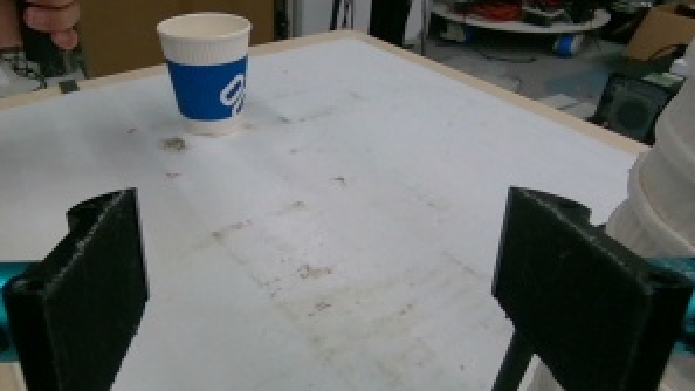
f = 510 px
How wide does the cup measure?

~6.5 cm.

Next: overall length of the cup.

~11.0 cm.

